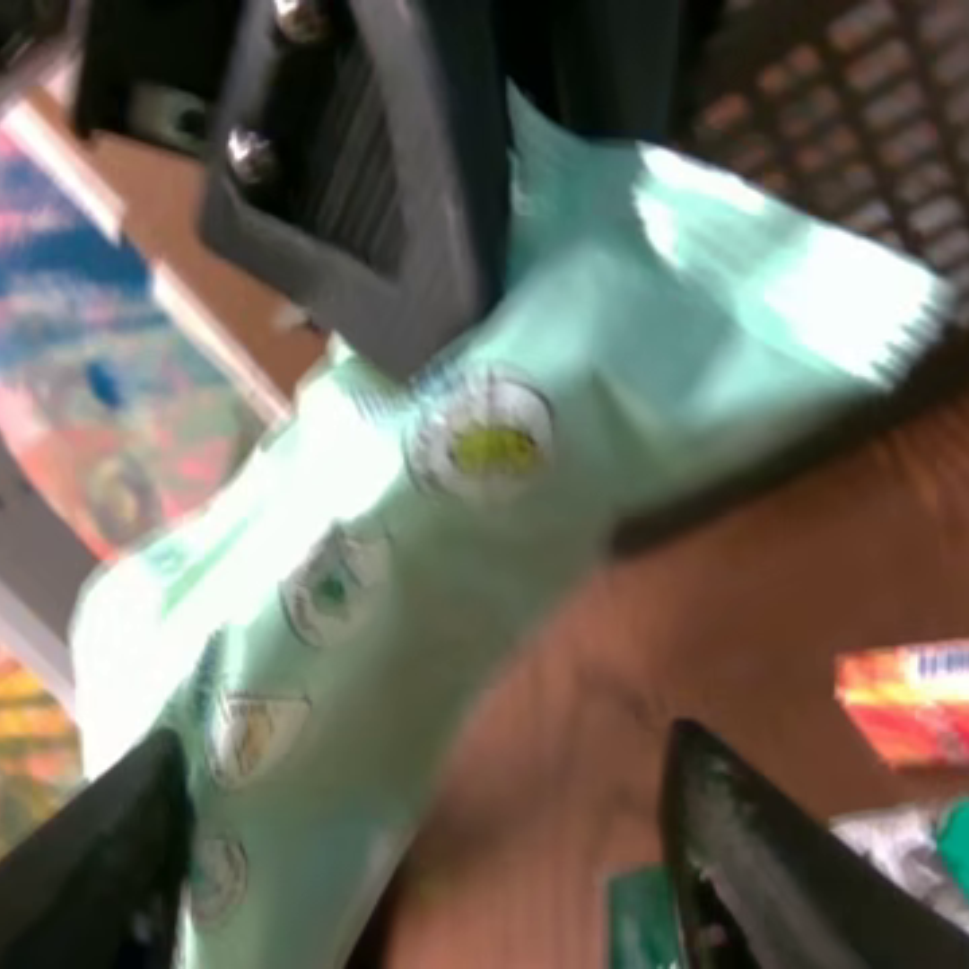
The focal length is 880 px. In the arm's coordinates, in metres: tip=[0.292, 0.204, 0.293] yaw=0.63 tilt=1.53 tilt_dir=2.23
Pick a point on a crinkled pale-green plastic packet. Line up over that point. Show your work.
Crinkled pale-green plastic packet: pixel (302, 631)
Where the gripper would land: (410, 800)
Offset right in the picture ≈ 0.006 m, after correcting for the viewing angle (in raw pixels, the point is left of the landing spot)
Offset up in the picture ≈ -0.001 m
Picture right, in the arm's axes = (cos(yaw), sin(yaw)) = (cos(0.63), sin(0.63)) = (0.808, 0.589)
Picture up, in the arm's axes = (-sin(yaw), cos(yaw)) = (-0.589, 0.808)
Move = offset right × picture right + offset up × picture up = 0.006 × (0.808, 0.589) + (-0.001) × (-0.589, 0.808) = (0.005, 0.003) m
Target = tip + move = (0.292, 0.204) + (0.005, 0.003) = (0.297, 0.207) m
Length of the move = √(0.005² + 0.003²) = 0.006 m
Lined up already (within 0.02 m)? 0.006 < 0.02, so yes
